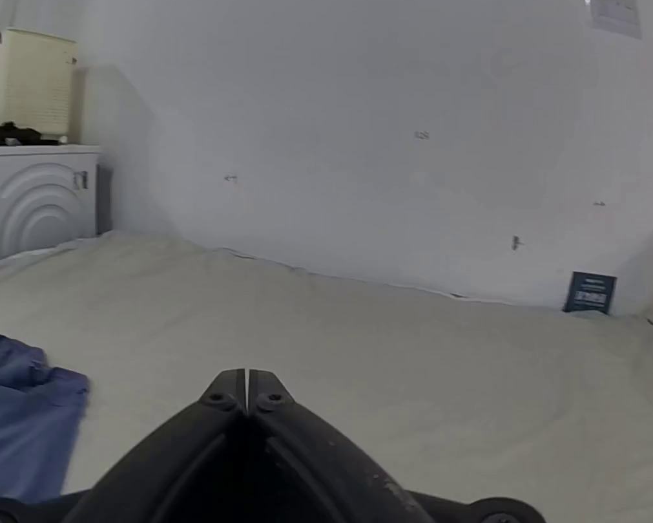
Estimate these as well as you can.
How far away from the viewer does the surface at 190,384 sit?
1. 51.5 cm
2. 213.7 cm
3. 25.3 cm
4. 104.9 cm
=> 1
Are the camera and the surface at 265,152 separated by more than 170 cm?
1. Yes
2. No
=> 2
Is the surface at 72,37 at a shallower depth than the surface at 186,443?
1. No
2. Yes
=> 1
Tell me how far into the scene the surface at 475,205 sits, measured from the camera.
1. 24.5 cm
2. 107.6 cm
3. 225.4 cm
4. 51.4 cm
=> 2
